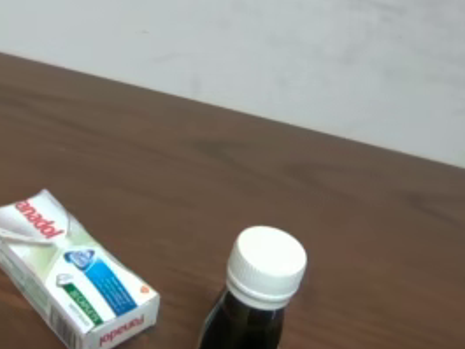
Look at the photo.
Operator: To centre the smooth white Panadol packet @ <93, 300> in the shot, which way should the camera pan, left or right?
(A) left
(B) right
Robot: A
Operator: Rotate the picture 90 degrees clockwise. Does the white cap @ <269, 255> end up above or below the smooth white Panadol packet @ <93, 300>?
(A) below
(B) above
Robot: A
